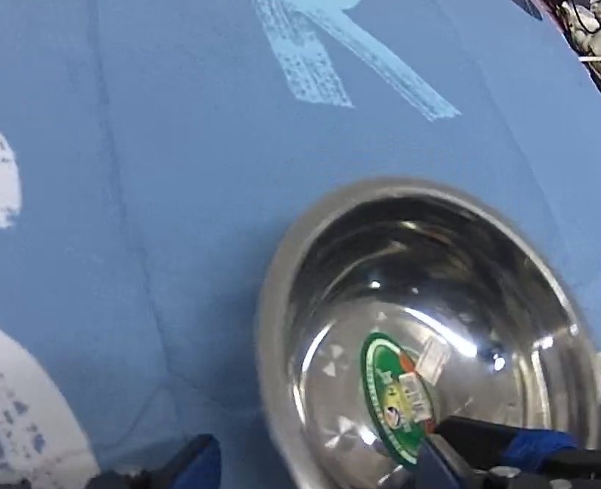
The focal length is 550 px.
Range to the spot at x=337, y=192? 7.0 inches
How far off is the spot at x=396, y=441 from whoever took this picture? 7.1 inches
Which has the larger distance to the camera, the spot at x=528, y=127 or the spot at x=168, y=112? the spot at x=528, y=127
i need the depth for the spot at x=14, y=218 7.1 inches
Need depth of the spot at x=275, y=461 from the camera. 7.0 inches
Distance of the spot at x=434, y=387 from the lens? 7.7 inches
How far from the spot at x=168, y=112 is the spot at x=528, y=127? 10.0 inches
